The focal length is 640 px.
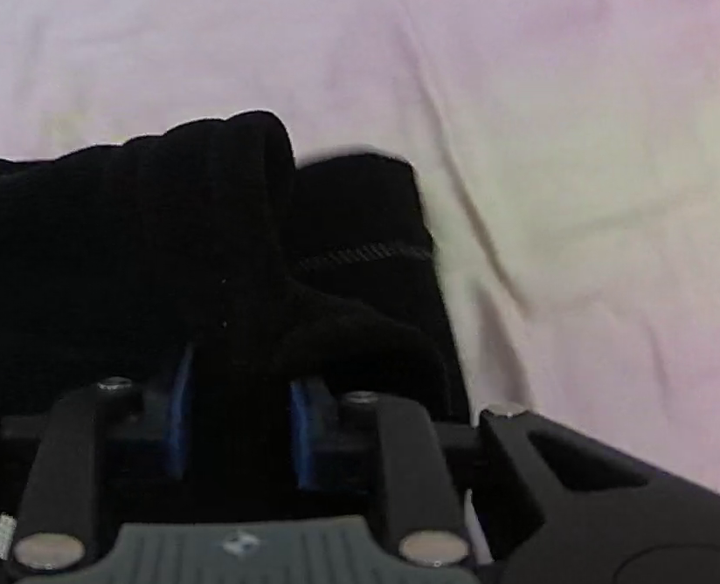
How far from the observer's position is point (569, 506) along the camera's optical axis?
0.070m

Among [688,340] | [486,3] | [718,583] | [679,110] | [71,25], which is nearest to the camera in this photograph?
[718,583]

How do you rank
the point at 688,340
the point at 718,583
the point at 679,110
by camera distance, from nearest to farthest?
1. the point at 718,583
2. the point at 688,340
3. the point at 679,110

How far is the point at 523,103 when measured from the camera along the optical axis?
284 millimetres

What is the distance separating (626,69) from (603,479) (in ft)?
0.835

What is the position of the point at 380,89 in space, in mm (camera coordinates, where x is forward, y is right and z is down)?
(305, 12, -97)

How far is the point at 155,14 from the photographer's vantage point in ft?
1.191

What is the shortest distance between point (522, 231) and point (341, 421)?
0.578 feet

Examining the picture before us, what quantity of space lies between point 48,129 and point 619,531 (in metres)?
0.363

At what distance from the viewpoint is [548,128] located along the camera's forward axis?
0.907ft

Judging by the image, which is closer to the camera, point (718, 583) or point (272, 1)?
point (718, 583)

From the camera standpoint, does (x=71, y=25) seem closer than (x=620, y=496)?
No

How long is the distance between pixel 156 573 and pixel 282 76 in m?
0.300

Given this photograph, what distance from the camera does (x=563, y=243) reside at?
253 mm

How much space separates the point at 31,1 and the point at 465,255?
1.229 ft

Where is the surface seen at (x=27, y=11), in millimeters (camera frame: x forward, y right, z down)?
(398, -239, -203)

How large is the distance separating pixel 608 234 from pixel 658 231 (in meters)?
0.022

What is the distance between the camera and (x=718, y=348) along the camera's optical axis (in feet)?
0.731

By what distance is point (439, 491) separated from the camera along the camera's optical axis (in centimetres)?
7.5

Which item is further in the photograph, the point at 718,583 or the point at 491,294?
the point at 491,294

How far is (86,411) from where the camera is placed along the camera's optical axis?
0.087 metres

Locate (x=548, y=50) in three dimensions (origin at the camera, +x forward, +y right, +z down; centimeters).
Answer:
(29.2, 9.5, -11.3)

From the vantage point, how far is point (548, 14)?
30.0 cm
